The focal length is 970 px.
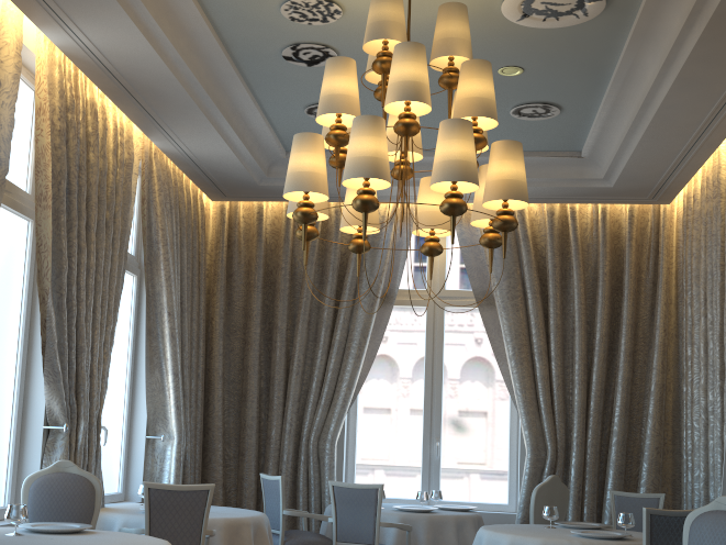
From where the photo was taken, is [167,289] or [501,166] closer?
[501,166]

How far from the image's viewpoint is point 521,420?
10.1 m

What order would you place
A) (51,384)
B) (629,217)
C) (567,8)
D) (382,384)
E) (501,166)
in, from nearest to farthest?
(501,166), (567,8), (51,384), (629,217), (382,384)

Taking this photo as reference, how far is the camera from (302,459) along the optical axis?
10.3 meters

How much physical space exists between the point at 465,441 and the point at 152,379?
8759 mm

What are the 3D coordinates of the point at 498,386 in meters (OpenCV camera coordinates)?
(2.35, 1.99, 17.07)

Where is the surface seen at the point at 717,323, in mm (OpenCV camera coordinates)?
(3084, 449, 8643)

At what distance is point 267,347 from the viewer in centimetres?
1081

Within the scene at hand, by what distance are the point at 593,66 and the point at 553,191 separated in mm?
2689

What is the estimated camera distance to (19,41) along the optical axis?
6.41 m

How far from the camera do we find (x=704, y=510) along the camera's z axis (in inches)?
217

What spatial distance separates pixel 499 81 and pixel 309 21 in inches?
71.3

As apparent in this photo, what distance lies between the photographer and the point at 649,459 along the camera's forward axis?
9909 millimetres

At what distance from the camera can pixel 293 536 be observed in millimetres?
8680

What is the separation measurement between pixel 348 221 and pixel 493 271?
4569 millimetres

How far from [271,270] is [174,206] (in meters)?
1.80

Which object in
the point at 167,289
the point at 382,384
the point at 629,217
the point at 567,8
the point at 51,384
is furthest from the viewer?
the point at 382,384

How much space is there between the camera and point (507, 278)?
10427 mm

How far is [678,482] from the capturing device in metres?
10.1

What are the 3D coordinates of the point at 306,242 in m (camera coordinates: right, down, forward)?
(-0.34, -0.18, 5.88)

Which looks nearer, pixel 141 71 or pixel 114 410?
pixel 141 71

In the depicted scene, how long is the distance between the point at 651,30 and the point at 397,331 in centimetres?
1109

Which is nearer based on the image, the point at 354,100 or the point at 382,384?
the point at 354,100
